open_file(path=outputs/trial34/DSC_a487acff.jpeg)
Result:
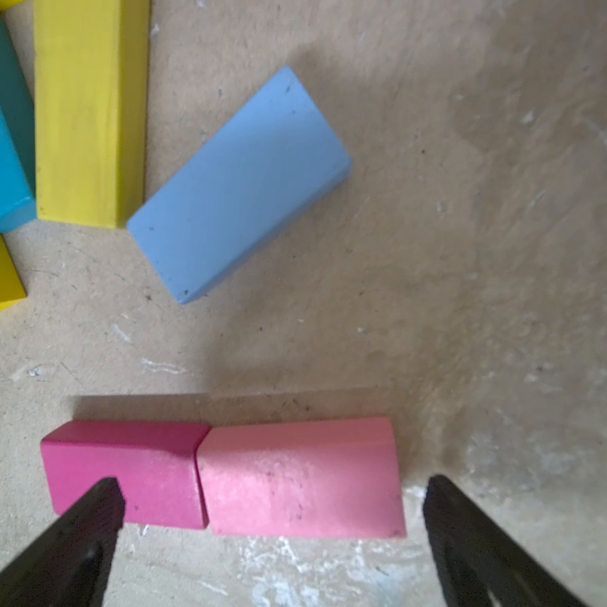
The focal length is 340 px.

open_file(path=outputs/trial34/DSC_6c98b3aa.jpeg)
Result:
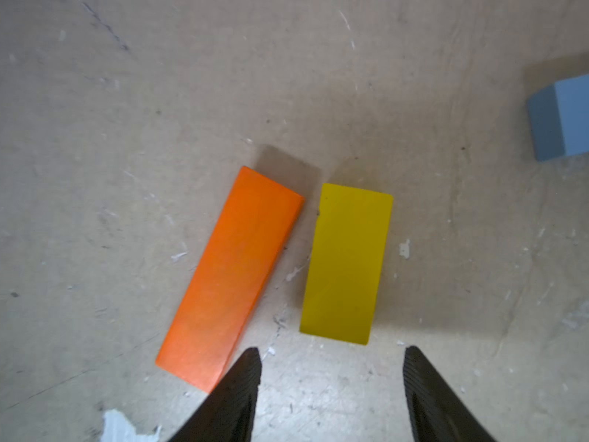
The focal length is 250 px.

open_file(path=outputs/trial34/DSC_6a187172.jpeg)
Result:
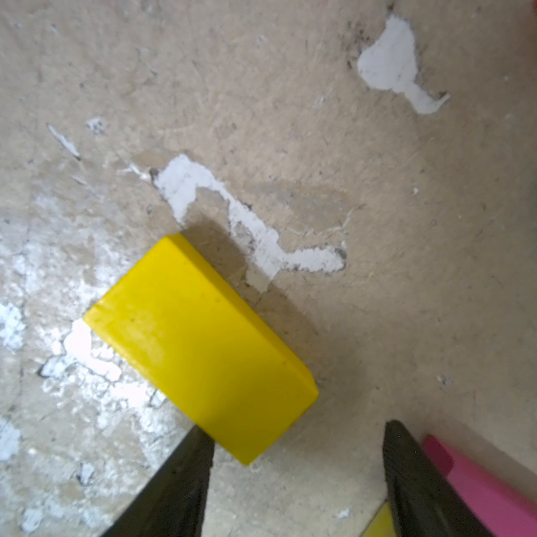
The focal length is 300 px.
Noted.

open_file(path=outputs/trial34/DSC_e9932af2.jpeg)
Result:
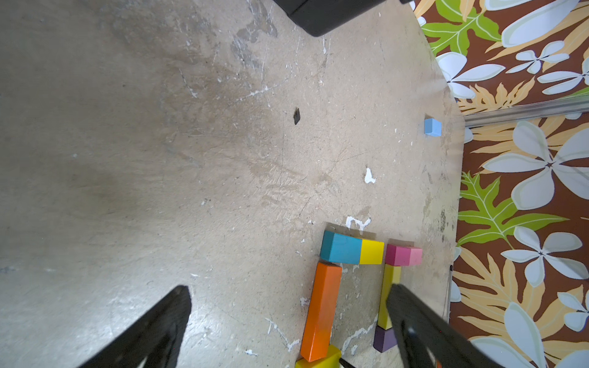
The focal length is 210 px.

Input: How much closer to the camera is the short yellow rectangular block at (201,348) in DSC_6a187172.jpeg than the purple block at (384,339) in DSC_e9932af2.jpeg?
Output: 8.9 in
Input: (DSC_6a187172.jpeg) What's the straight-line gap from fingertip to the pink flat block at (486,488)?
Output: 2.6 in
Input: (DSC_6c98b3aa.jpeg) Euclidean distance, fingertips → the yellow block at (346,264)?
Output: 1.4 in
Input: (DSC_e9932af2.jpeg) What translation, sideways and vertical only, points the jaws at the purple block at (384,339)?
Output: right: 5.4 in, then down: 9.9 in
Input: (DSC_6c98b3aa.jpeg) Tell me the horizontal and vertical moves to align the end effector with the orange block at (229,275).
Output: left: 1.7 in, then up: 0.8 in
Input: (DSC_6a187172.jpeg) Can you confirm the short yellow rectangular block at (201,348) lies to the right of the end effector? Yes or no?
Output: no
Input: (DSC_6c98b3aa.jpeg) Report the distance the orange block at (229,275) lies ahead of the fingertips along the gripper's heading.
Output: 0.9 in
